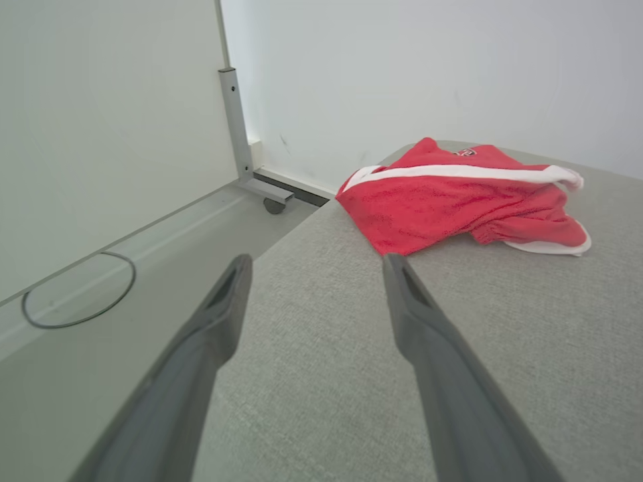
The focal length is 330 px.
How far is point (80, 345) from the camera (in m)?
0.608
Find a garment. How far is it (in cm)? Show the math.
Position in the image: (460, 197)
Edges: (336, 196), (567, 196)
Apparent span = 567 - 336 = 231 px
Real span ~ 18.9 cm
Distance = focal length * real span / apparent span = 330 * 18.9 / 231 = 27.0 cm
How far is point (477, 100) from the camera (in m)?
0.581
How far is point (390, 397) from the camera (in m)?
0.191
